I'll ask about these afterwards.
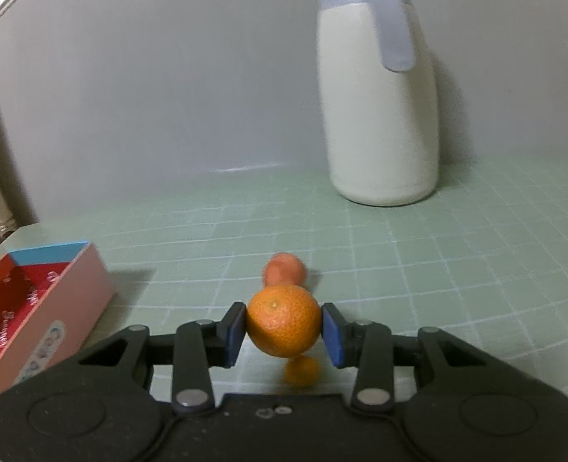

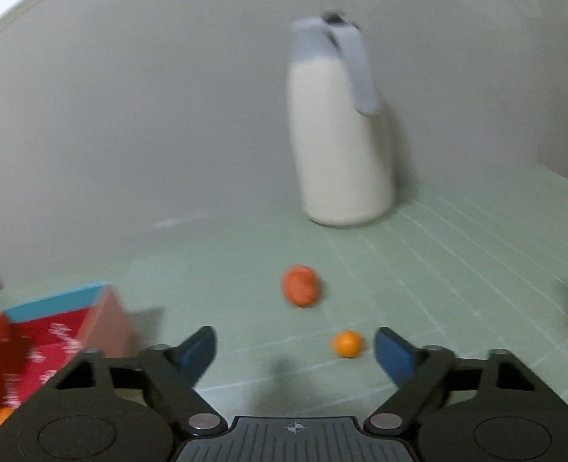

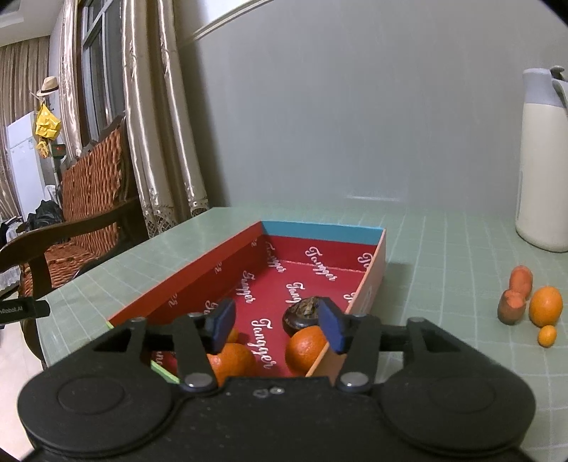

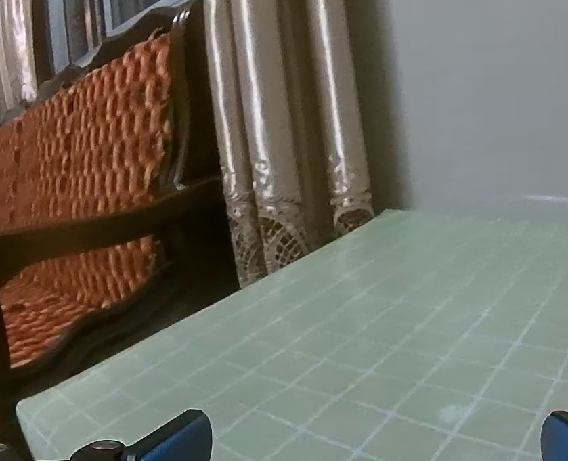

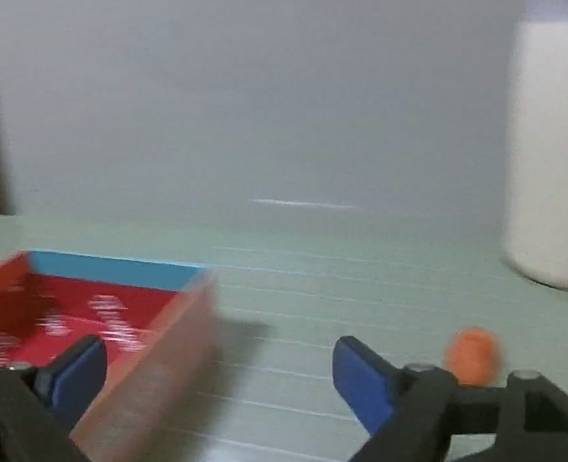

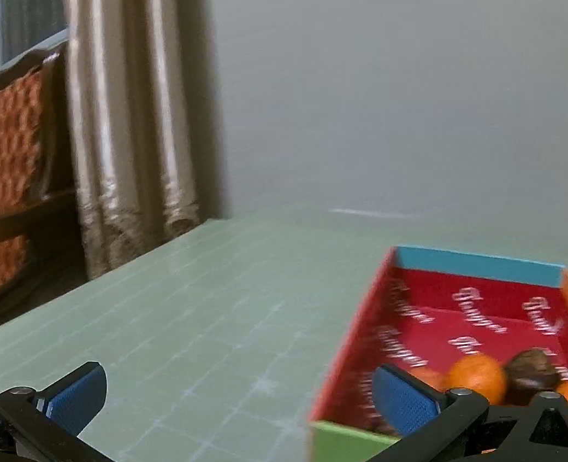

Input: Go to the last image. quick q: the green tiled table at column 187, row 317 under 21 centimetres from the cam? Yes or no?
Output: No
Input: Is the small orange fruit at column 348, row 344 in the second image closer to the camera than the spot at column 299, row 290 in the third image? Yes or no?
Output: Yes
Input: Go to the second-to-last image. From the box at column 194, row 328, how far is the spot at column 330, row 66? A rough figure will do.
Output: About 32 centimetres
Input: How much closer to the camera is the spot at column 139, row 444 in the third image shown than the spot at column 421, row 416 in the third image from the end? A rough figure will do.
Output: 22 centimetres
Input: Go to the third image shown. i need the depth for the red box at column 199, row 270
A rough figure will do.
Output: About 27 centimetres
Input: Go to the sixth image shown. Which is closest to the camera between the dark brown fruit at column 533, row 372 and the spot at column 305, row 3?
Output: The dark brown fruit at column 533, row 372
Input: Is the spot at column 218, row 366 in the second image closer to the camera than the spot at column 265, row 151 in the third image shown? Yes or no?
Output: Yes
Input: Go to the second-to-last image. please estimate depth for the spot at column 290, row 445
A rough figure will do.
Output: About 23 centimetres
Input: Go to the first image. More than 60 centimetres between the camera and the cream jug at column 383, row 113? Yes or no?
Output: No
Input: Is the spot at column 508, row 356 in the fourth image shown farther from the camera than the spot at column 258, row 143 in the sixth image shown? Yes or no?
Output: No
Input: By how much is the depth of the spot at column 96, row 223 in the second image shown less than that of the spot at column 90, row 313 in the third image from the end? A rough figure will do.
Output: 26 centimetres
